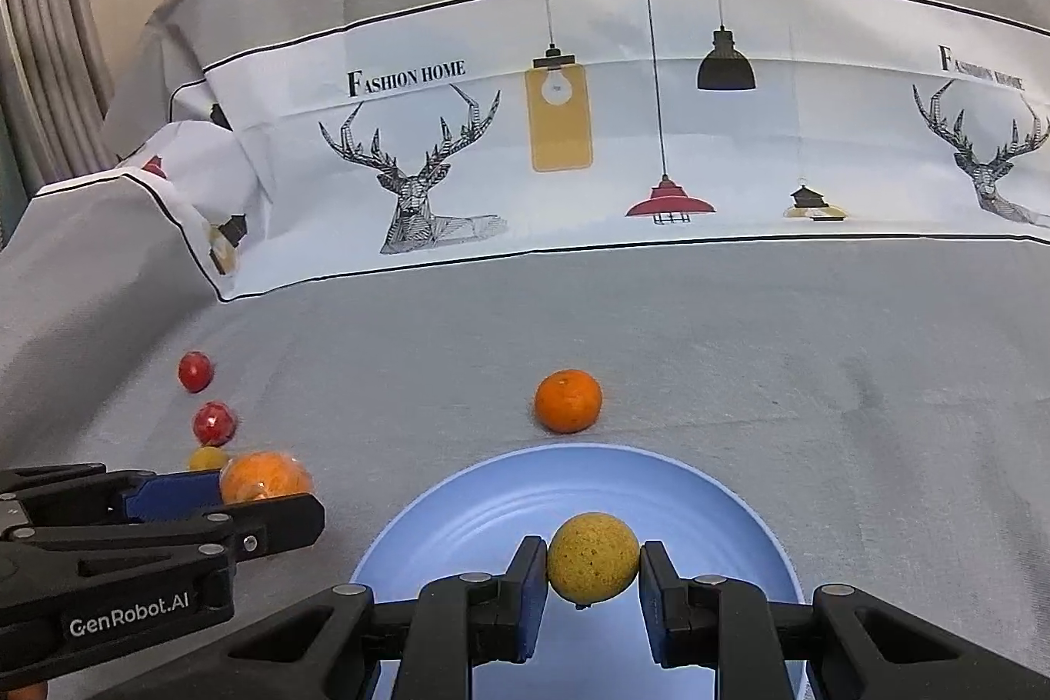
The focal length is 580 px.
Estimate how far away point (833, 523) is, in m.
0.267
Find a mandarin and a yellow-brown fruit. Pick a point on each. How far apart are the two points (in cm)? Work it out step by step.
Mandarin: at (567, 401), depth ~ 32.2 cm
Yellow-brown fruit: at (592, 558), depth ~ 13.3 cm
Offset in the image plane ~ 4.6 cm
Depth offset = 32.2 - 13.3 = 18.9 cm
Total distance = sqrt(offset in the image plane**2 + depth offset**2) = sqrt(4.6**2 + 18.9**2) = 19.5 cm
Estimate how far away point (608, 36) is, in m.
0.470
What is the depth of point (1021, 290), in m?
0.386
